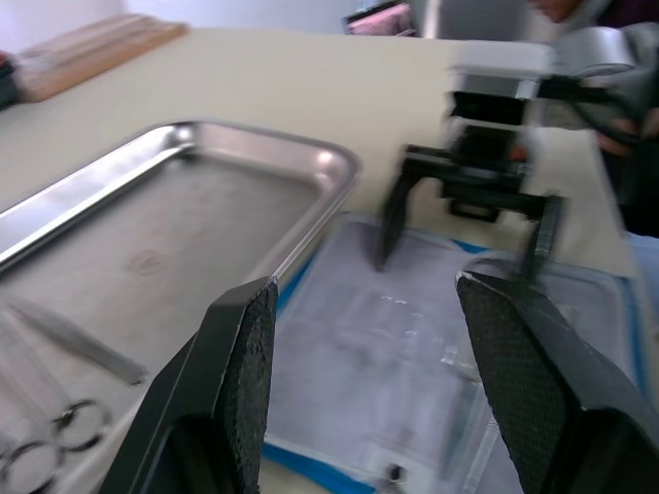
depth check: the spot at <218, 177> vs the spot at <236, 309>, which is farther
Probably the spot at <218, 177>.

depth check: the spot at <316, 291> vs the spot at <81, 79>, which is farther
Probably the spot at <81, 79>.

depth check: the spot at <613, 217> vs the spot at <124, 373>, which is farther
Probably the spot at <613, 217>.

